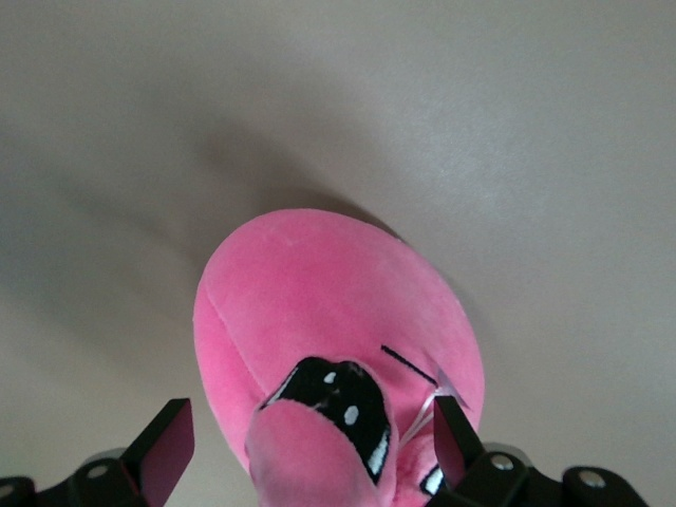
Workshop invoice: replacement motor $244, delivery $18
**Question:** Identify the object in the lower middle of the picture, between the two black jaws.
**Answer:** It is a pink plush toy.

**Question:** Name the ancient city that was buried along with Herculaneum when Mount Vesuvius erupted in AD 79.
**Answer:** The city was Pompeii.

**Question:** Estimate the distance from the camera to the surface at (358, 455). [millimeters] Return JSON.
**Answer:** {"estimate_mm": 124}

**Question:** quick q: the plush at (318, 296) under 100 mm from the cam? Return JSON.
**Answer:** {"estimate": false}

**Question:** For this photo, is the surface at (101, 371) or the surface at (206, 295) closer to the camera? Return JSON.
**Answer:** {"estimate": "surface at (206, 295)"}

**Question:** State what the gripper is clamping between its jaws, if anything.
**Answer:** The jaws are open and aren't clamped on anything.

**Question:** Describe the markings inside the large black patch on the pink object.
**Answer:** white spots and streaks

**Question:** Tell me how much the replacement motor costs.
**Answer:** The replacement motor costs $244.

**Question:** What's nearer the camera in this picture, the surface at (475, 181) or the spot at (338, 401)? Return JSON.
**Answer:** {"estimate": "spot at (338, 401)"}

